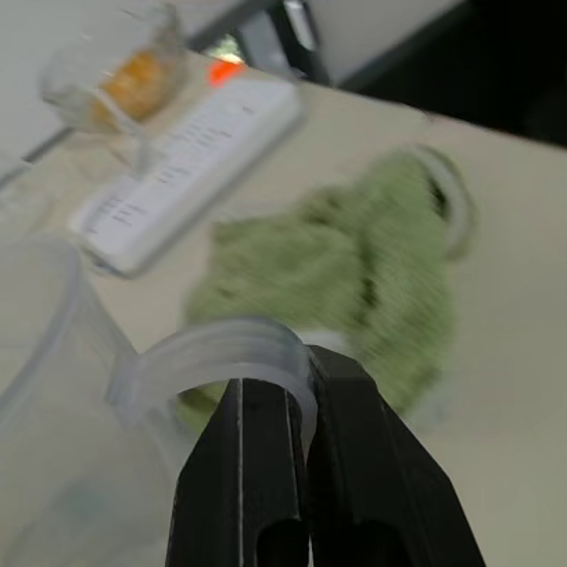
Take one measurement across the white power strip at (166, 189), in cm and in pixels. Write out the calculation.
Physical span ≈ 18.7 cm
Endpoints: (93, 254), (286, 83)
Apparent span = √((286 − 93)² + (254 − 83)²) = 258 px
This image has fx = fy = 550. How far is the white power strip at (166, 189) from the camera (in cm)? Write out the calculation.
Distance from the camera = focal length × physical span ÷ apparent span = 550 × 18.7 ÷ 258 = 39.9 cm
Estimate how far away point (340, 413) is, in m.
0.07
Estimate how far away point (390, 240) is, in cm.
21.5
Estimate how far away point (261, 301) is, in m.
0.23
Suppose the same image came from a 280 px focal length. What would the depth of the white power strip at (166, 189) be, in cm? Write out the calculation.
Distance from the camera = focal length × physical span ÷ apparent span = 280 × 18.7 ÷ 258 = 20.3 cm
